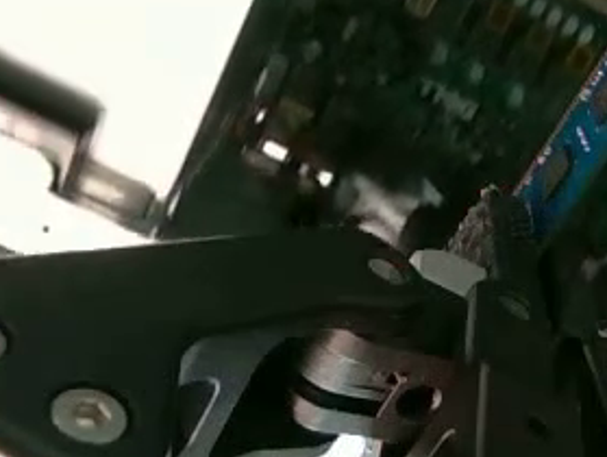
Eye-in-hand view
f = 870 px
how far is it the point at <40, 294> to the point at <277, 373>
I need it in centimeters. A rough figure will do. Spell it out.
three centimetres

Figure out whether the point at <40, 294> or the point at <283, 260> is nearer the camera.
the point at <40, 294>

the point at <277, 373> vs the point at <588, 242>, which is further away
the point at <588, 242>

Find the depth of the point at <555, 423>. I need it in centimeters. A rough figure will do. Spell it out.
nine centimetres

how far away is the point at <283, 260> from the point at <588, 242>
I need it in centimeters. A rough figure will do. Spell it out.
thirty centimetres

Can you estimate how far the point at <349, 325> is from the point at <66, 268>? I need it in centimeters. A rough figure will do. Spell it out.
three centimetres

